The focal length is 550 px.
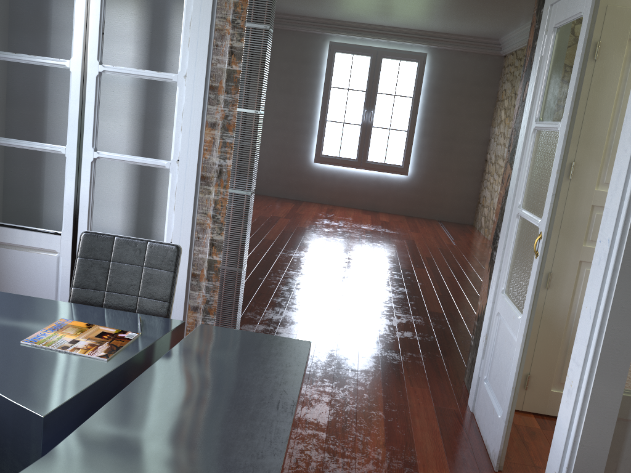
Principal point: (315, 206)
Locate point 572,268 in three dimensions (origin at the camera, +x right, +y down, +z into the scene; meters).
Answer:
(1.39, 0.34, 2.94)

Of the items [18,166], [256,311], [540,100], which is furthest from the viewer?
[256,311]

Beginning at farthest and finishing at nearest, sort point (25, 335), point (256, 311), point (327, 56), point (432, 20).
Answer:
point (327, 56), point (432, 20), point (256, 311), point (25, 335)

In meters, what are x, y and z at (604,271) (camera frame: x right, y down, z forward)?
(0.91, 0.21, 1.72)

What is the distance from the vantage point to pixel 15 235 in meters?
2.88

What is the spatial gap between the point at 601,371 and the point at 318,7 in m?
7.02

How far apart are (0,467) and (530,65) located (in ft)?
9.47

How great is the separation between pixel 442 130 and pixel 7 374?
818 cm

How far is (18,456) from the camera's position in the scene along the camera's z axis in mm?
1473

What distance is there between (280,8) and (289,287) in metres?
5.18

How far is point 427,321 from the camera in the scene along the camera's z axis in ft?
14.3

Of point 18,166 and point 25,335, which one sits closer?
point 25,335

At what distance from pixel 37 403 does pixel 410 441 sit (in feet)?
5.99

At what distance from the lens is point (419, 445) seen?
2.65m

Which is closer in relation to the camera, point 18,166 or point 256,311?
point 18,166

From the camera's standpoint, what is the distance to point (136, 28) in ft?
9.86

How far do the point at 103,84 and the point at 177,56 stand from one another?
18.1 inches

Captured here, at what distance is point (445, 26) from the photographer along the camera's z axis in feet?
26.5

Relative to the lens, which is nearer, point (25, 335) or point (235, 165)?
point (25, 335)

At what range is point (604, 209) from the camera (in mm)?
1779

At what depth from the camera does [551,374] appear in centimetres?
305

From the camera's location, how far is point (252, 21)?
2.56 metres

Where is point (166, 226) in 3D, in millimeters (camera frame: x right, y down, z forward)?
(-765, 108, 2806)
